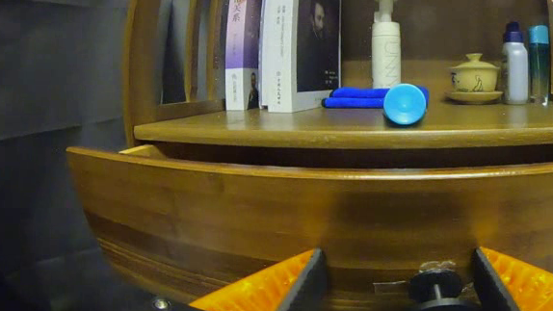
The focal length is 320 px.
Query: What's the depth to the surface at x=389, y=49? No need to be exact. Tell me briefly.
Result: From the viewpoint of this photo, the surface at x=389, y=49 is 404 mm away.
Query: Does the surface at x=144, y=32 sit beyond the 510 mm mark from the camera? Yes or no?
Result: No.
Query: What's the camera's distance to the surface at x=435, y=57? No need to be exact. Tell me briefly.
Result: The distance between the lens and the surface at x=435, y=57 is 470 mm.
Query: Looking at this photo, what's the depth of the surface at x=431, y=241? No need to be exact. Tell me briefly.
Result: The camera is separated from the surface at x=431, y=241 by 135 mm.
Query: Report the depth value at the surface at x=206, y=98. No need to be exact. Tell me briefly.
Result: Relative to the camera, the surface at x=206, y=98 sits at a depth of 407 mm.
